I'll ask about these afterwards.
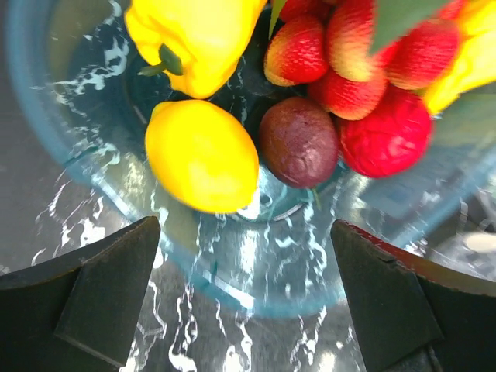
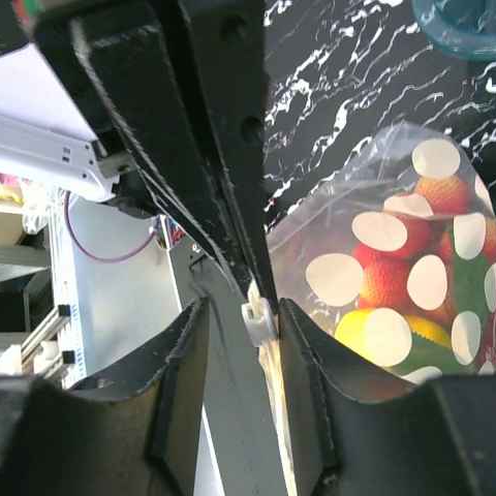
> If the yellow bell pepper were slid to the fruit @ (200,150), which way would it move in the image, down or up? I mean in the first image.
down
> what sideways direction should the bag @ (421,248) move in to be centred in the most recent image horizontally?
left
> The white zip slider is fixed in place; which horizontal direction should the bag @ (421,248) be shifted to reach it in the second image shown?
left
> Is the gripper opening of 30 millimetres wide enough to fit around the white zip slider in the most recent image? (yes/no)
yes
